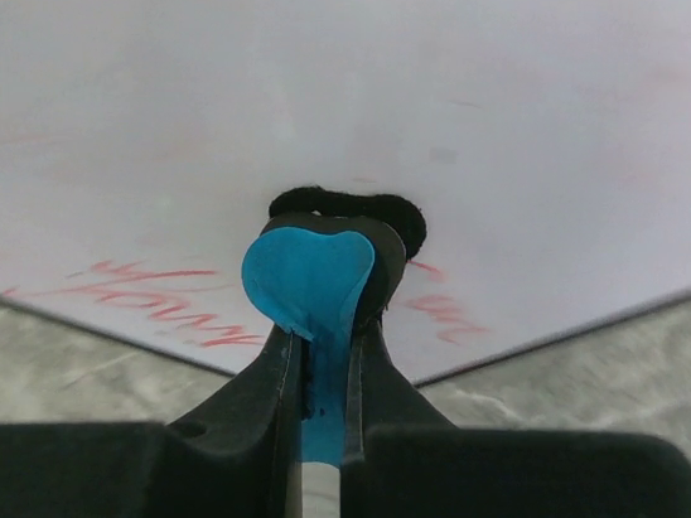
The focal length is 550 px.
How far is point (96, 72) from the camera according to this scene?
0.110m

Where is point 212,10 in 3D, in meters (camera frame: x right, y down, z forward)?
(-0.023, -0.043, 0.096)

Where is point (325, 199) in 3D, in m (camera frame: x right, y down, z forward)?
(-0.005, -0.014, 0.132)

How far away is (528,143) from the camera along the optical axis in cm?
11.3

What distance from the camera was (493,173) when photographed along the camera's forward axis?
121 millimetres

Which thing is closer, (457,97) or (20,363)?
(457,97)

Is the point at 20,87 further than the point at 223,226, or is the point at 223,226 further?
the point at 223,226

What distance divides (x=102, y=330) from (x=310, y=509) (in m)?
0.131

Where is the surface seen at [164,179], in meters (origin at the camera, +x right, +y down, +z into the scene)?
(-0.044, -0.019, 0.134)

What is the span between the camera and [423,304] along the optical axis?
0.568 ft

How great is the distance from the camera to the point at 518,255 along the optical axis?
14.6cm

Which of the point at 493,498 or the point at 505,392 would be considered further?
the point at 505,392

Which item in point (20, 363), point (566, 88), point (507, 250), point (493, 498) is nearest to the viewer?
point (493, 498)

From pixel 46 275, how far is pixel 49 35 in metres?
0.096

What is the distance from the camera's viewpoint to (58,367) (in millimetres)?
227

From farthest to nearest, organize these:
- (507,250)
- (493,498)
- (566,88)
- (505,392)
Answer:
1. (505,392)
2. (507,250)
3. (566,88)
4. (493,498)

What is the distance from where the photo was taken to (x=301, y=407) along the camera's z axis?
0.117 metres

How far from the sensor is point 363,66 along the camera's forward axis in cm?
10.1

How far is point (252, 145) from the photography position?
0.122 meters

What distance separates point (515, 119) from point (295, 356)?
0.065m

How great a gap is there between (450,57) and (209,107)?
0.050 metres

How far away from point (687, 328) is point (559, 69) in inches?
11.71

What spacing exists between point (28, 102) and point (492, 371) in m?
0.244
